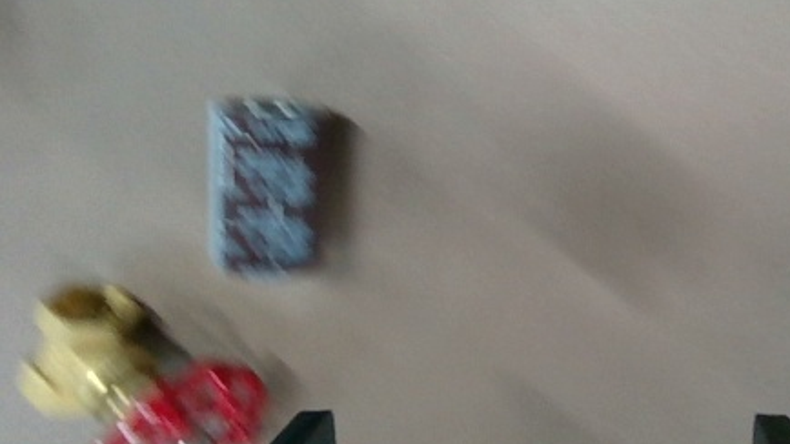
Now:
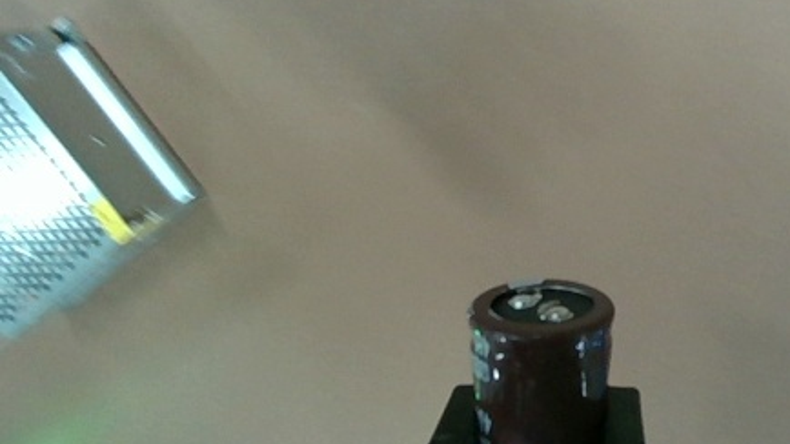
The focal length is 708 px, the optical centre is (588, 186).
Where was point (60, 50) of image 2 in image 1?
out of view
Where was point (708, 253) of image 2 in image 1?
out of view
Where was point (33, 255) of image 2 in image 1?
out of view
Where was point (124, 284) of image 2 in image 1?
out of view
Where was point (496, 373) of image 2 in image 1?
moved
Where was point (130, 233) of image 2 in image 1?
out of view
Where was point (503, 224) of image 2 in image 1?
out of view
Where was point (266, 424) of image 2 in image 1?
out of view
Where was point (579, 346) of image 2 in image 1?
moved
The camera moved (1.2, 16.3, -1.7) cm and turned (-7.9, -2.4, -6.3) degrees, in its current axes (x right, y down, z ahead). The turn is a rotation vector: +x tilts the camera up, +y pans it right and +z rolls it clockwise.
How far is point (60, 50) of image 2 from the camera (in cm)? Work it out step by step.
Same point in image 1: out of view, so can't triangulate
Depth by eye: about 30.6 cm
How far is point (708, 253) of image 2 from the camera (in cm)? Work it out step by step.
Same point in image 1: out of view, so can't triangulate
Depth by eye: about 27.8 cm
